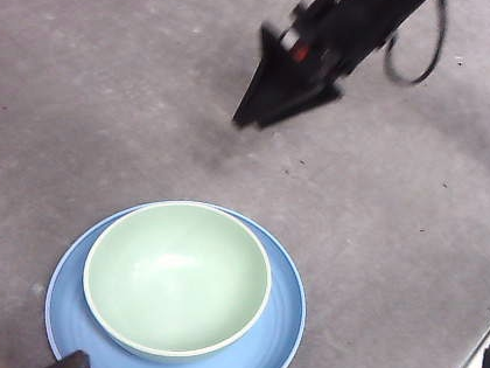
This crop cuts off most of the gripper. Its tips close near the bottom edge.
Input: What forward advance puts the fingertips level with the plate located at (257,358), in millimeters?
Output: 252
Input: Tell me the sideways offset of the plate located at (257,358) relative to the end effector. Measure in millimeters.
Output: left by 26
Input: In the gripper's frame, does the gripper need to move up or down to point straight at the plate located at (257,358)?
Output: down
